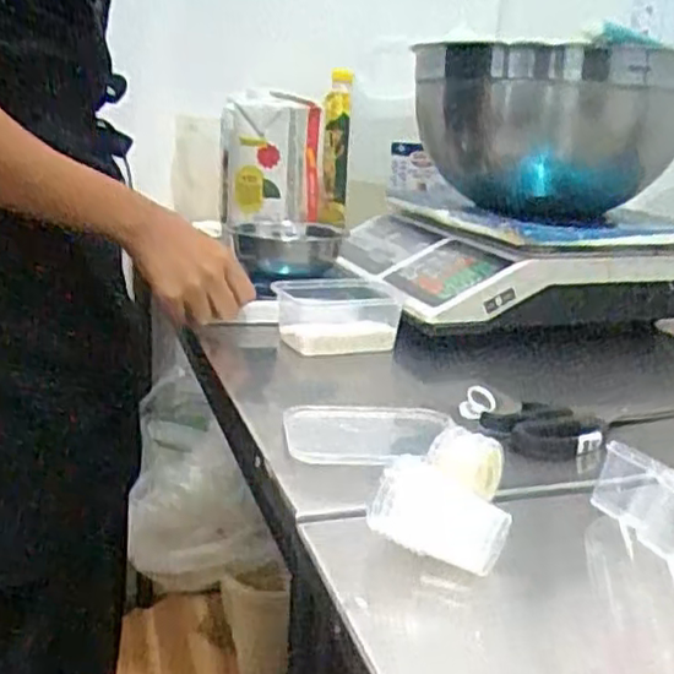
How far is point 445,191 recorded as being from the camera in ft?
3.337

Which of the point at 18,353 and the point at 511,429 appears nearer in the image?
the point at 511,429

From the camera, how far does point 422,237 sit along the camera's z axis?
87.9 cm

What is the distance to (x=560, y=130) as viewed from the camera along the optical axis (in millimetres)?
841

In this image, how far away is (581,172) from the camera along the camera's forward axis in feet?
2.828

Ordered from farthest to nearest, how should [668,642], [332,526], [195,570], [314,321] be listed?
[195,570], [314,321], [332,526], [668,642]

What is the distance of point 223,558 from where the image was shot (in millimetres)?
1235

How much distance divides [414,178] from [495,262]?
1.278 ft

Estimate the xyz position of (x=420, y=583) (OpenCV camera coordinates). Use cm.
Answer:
(3.8, 11.2, 38.1)

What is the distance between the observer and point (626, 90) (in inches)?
31.32

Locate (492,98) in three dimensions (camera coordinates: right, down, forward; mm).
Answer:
(155, -239, 827)

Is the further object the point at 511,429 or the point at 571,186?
the point at 571,186

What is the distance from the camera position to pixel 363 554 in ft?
1.292

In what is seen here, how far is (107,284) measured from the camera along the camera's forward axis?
710 millimetres

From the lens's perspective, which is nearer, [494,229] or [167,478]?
[494,229]

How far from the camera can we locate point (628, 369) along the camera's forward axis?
84.5cm

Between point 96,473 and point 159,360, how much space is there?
0.474 m

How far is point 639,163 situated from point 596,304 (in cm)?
18.3

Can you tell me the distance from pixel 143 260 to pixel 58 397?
0.164 meters

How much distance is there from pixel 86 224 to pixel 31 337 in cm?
12.3

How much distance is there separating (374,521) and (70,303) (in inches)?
16.41

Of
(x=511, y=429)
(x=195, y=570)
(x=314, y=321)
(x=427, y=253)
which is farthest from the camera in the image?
(x=195, y=570)

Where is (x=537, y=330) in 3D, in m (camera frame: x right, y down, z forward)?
(0.188, -0.006, 0.781)
